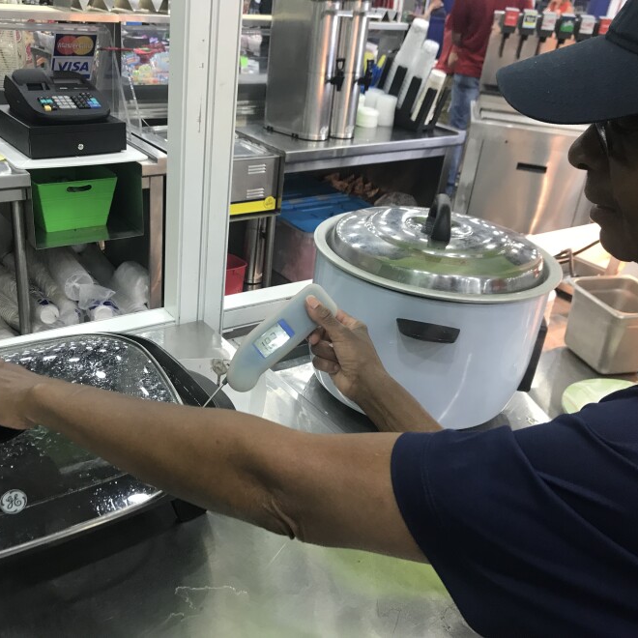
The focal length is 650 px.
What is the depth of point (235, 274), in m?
2.59
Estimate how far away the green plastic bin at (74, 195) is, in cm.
218.9
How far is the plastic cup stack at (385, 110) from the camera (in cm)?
305.3
